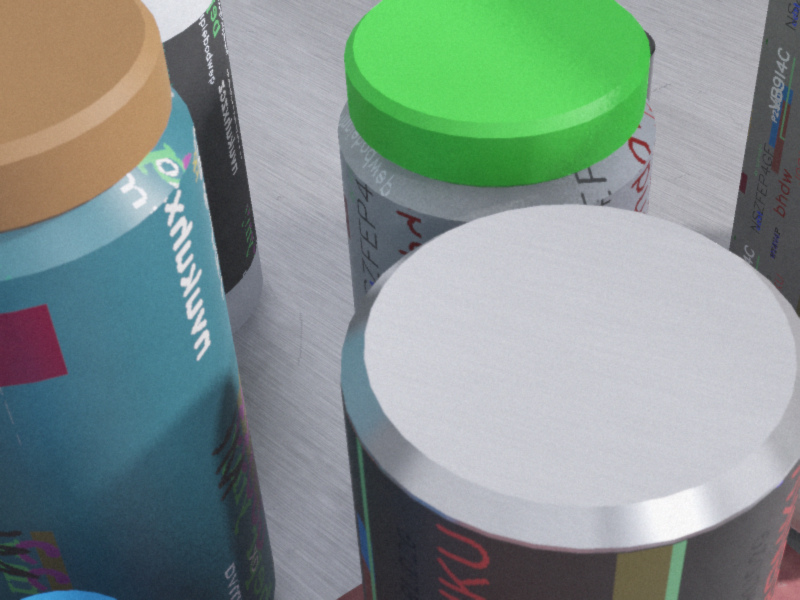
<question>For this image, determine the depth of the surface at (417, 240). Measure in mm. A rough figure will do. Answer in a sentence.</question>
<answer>It's roughly 263 mm from the lens.</answer>
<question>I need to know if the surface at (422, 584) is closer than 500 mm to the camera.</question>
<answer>yes</answer>
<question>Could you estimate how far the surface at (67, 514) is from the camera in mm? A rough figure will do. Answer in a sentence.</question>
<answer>The camera is 231 mm from the surface at (67, 514).</answer>
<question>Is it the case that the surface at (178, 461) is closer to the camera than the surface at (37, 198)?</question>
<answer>no</answer>
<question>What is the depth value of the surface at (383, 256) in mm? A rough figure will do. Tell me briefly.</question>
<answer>Maybe 273 mm.</answer>
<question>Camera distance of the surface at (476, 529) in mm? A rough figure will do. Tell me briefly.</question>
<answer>185 mm from the camera.</answer>
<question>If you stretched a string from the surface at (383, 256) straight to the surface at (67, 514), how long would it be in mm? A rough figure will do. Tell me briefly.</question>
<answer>Somewhere around 83 mm.</answer>
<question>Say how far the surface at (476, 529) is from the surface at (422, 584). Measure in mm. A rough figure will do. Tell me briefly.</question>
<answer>Around 23 mm, point to point.</answer>
